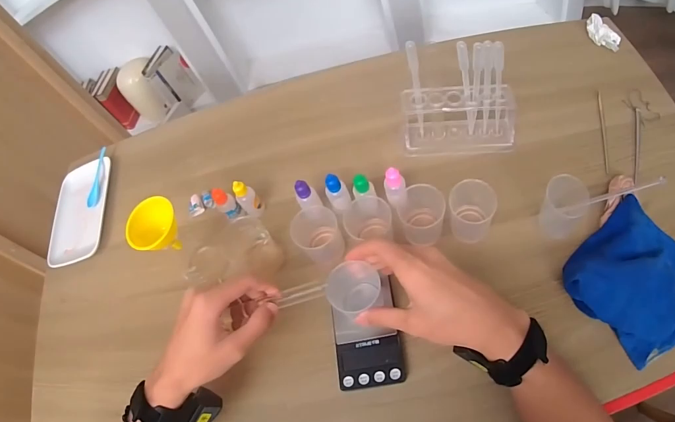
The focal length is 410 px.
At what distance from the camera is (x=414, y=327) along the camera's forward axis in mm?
341

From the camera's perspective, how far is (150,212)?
0.414 m

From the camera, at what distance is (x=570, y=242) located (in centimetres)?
43.1

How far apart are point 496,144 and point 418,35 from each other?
1.165 m

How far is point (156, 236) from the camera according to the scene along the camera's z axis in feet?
1.344

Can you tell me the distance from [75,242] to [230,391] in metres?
0.390

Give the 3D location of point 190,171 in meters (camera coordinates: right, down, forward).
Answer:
(-0.234, -0.065, 0.622)

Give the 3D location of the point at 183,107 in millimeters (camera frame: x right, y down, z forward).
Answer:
(-658, -458, 1639)

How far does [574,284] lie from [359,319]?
9.49 inches

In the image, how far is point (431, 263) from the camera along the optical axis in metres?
0.340

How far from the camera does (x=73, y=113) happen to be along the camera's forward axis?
3.111ft

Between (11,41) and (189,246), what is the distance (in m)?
0.835

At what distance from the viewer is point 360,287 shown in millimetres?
443

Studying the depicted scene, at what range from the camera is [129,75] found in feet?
4.978

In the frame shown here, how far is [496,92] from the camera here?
1.485 feet

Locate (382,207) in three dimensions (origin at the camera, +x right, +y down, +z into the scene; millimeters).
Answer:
(53, -4, 485)
